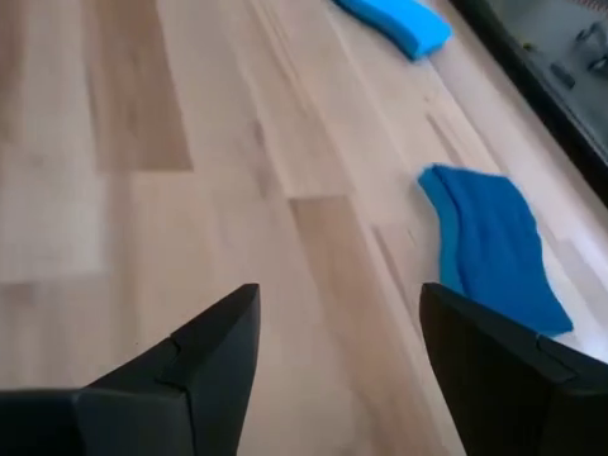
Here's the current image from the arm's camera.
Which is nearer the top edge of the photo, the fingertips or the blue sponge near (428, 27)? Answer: the blue sponge near (428, 27)
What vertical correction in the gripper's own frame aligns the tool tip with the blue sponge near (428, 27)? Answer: up 95 mm
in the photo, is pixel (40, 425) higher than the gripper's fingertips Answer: no
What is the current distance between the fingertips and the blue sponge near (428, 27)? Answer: 321 mm
